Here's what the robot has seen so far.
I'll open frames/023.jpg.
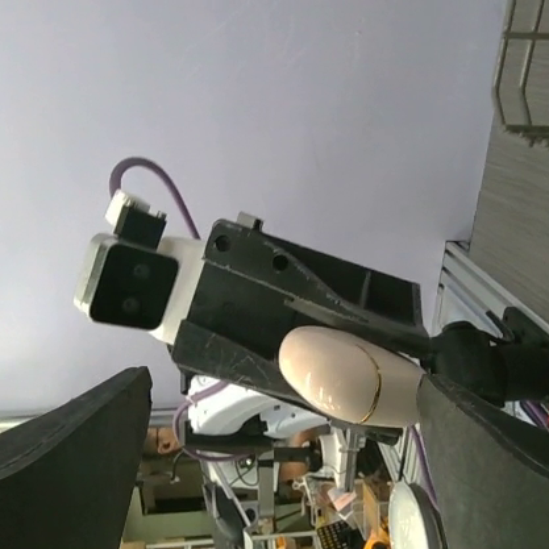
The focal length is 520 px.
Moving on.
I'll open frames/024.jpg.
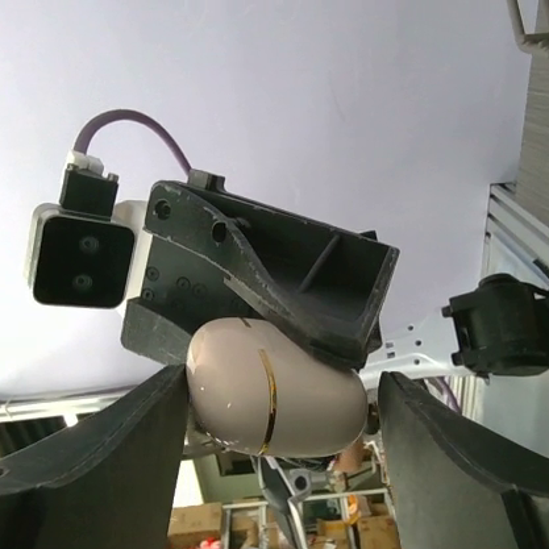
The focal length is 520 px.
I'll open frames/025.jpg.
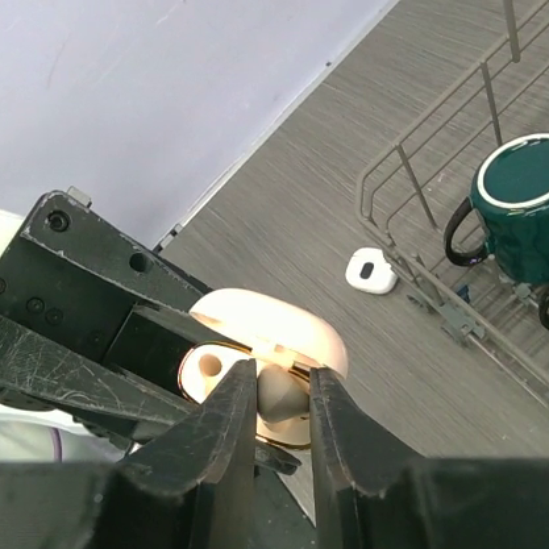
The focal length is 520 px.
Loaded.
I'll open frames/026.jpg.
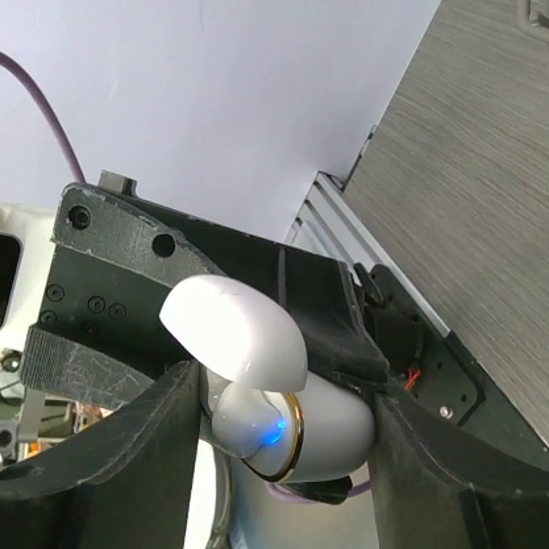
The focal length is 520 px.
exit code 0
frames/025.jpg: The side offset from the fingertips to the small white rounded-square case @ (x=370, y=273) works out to 8 centimetres right.
